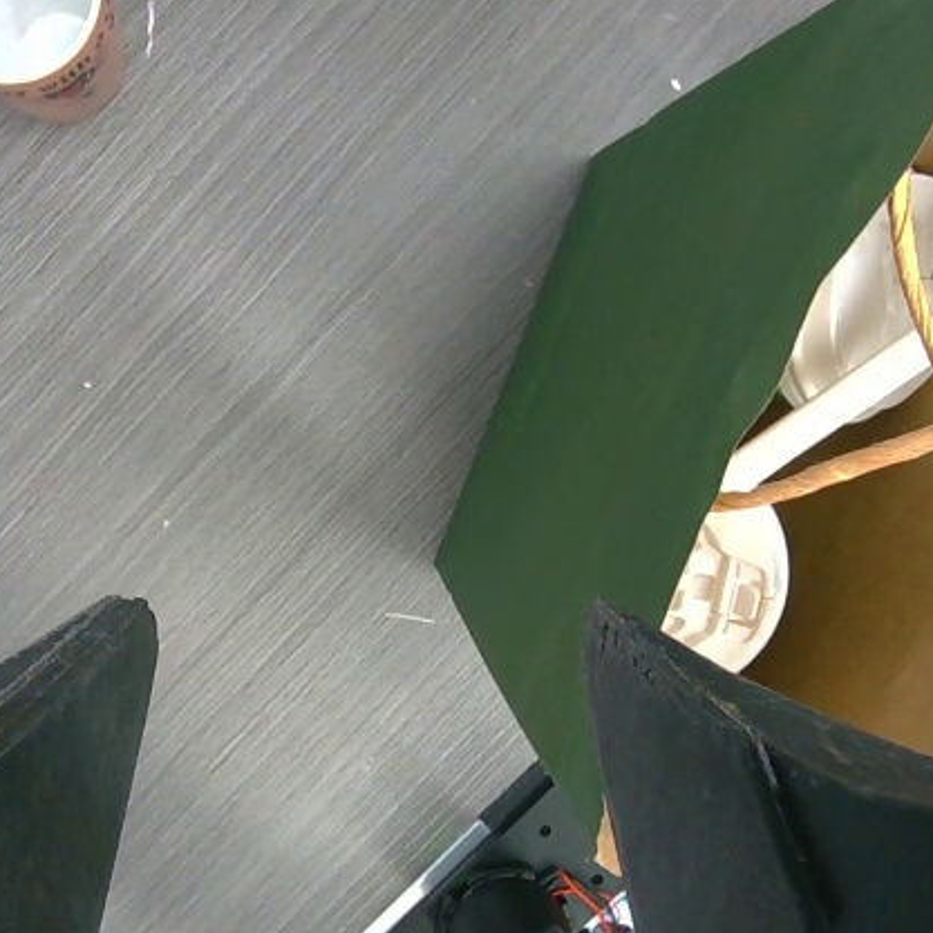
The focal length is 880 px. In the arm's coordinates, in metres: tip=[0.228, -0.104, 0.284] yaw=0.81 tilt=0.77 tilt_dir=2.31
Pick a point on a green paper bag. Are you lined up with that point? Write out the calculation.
Green paper bag: pixel (708, 224)
Going straight down, the gripper lands at: (332, 484)
Offset right in the image ≈ 0.093 m
Offset up in the image ≈ 0.082 m
Image right, in the arm's axes = (cos(yaw), sin(yaw)) = (cos(0.81), sin(0.81)) = (0.689, 0.724)
Image up, in the arm's axes = (-sin(yaw), cos(yaw)) = (-0.724, 0.689)
Move = offset right × image right + offset up × image up = 0.093 × (0.689, 0.724) + 0.082 × (-0.724, 0.689) = (0.005, 0.124) m
Target = tip + move = (0.228, -0.104) + (0.005, 0.124) = (0.233, 0.020) m
Distance to move = √(0.005² + 0.124²) = 0.124 m
Lined up (within 0.02 m)? 0.124 ≥ 0.02, so no
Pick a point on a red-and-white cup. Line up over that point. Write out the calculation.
Red-and-white cup: pixel (32, 34)
Going straight down, the gripper lands at: (332, 484)
Offset right in the image ≈ -0.127 m
Offset up in the image ≈ 0.195 m
Image right, in the arm's axes = (cos(yaw), sin(yaw)) = (cos(0.81), sin(0.81)) = (0.689, 0.724)
Image up, in the arm's axes = (-sin(yaw), cos(yaw)) = (-0.724, 0.689)
Move = offset right × image right + offset up × image up = -0.127 × (0.689, 0.724) + 0.195 × (-0.724, 0.689) = (-0.229, 0.042) m
Target = tip + move = (0.228, -0.104) + (-0.229, 0.042) = (-0.001, -0.062) m
Distance to move = √((-0.229)² + 0.042²) = 0.233 m
Lined up already (within 0.02 m)? 0.233 ≥ 0.02, so no
